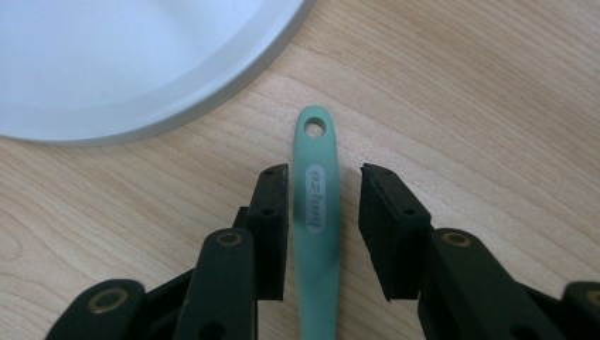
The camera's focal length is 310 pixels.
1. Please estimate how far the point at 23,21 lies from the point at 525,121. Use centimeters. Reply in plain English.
A string stretched from the point at 23,21 to the point at 525,121 would measure 20 cm.
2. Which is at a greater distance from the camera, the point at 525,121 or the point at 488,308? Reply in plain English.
Seen from the camera, of the point at 525,121 and the point at 488,308 the further one is the point at 525,121.
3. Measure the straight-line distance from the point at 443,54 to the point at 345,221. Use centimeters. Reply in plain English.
The 3D distance between the point at 443,54 and the point at 345,221 comes to 8 cm.
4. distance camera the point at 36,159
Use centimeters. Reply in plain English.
The camera sees the point at 36,159 at a depth of 12 cm.
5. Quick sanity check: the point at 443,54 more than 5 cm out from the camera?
Yes
